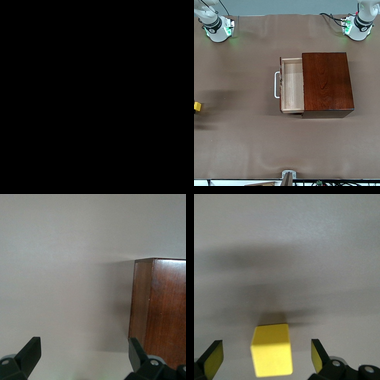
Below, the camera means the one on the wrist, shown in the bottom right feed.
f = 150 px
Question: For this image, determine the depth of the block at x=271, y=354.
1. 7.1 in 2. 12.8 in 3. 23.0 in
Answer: 1

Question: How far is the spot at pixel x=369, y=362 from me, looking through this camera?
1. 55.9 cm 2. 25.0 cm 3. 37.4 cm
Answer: 2

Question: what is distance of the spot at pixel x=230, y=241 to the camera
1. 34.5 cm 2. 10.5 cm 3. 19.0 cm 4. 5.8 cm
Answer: 3

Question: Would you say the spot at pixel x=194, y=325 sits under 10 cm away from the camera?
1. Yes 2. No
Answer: 2

